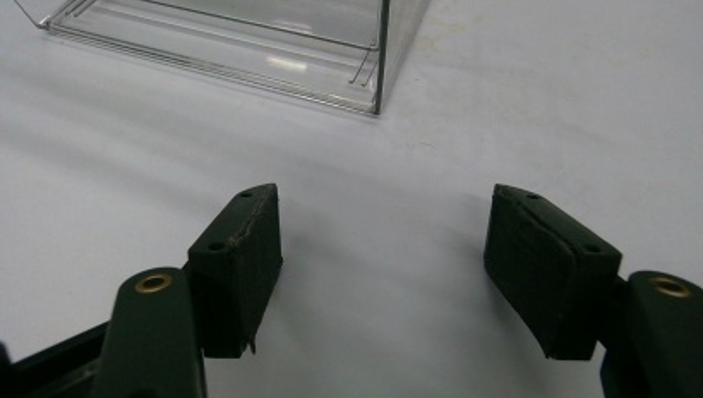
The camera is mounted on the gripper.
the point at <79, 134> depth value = 0.135 meters
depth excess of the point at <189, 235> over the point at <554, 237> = 0.046 meters
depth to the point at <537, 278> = 0.074 meters
